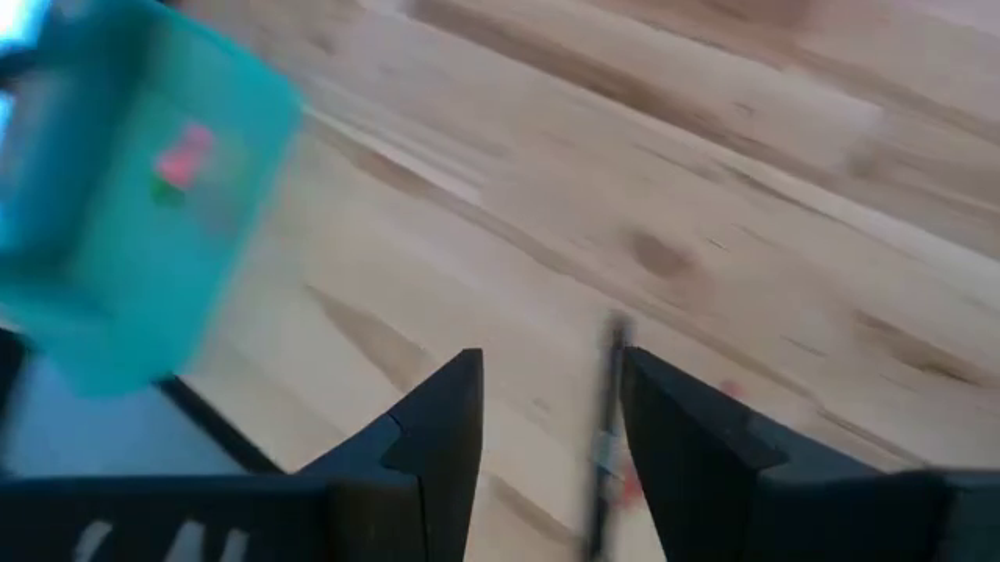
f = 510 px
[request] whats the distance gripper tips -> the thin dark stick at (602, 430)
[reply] The fingertips are 181 mm from the thin dark stick at (602, 430).
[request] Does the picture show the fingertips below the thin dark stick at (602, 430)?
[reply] No.
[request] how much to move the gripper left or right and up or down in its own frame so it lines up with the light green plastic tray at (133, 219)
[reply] Aligning the claw with the light green plastic tray at (133, 219) in the end effector's frame takes 319 mm left and 40 mm down.
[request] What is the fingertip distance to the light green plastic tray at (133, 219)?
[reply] The gap is 445 mm.
